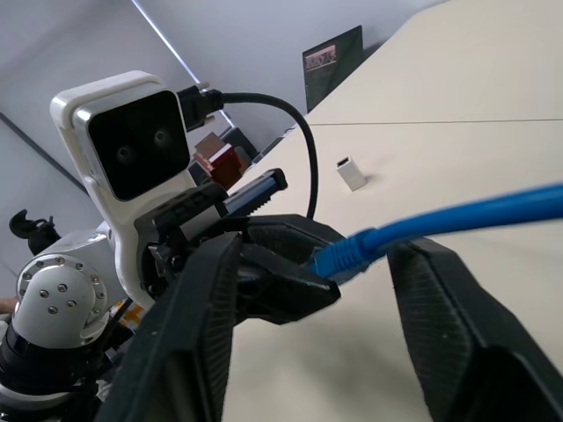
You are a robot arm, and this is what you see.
Does the camera see the surface at (270, 236) from a shorter distance than the surface at (293, 353)? Reply YES or NO.
YES

Roughly how far is the surface at (154, 312) from the surface at (257, 288) in the actual scene?
4.3 centimetres or so.

Can you tell if the surface at (257, 288) is more than 20 centimetres away from the camera? Reply YES or NO.
NO

Could you estimate how far the surface at (138, 243) is from the camera?
About 16.0 centimetres.

distance camera the surface at (154, 312)
The depth is 6.8 centimetres.

